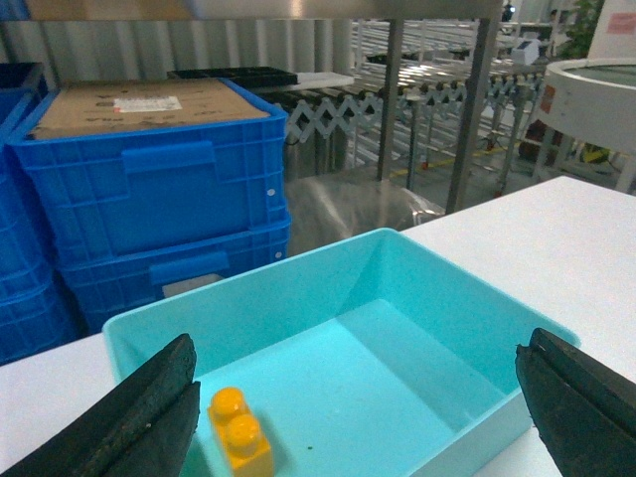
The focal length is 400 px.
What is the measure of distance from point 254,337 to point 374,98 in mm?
1463

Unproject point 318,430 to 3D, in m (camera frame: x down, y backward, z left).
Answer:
(0.163, -0.361, 0.008)

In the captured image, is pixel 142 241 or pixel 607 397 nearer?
pixel 607 397

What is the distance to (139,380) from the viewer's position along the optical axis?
0.081 m

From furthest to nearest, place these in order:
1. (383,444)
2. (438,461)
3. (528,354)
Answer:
(383,444), (438,461), (528,354)

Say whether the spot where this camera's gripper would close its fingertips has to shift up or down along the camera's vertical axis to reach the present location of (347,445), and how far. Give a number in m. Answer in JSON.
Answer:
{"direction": "down", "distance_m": 0.148}

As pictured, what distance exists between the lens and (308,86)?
65.02 inches

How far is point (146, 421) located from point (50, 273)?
50.5 centimetres

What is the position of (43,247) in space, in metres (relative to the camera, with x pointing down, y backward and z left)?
(-0.002, -0.483, 0.342)

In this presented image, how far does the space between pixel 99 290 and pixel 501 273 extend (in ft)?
1.823

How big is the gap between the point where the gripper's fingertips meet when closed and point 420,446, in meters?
0.297

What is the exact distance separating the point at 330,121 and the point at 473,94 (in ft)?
2.117

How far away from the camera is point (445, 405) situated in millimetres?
383

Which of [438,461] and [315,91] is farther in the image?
[315,91]

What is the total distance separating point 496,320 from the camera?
15.05 inches

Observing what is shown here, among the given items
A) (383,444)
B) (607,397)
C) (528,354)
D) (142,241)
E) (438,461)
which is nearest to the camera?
(607,397)

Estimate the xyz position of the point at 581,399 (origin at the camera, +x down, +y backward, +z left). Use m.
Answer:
(0.031, -0.082, -0.052)

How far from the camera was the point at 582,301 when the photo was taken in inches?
20.87

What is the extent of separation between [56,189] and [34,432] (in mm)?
256

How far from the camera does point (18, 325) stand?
0.461m

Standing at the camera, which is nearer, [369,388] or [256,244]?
[369,388]

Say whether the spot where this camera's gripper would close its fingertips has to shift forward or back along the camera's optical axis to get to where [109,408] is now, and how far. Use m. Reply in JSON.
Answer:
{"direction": "back", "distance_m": 0.028}

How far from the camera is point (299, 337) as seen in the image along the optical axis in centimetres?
46.4

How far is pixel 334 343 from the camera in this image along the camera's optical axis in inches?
17.95

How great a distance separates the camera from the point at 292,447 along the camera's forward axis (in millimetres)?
344

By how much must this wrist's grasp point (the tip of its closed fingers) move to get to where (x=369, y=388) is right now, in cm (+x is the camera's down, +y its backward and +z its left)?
(11.7, -30.2, -3.3)

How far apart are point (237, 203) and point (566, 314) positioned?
45.5 cm
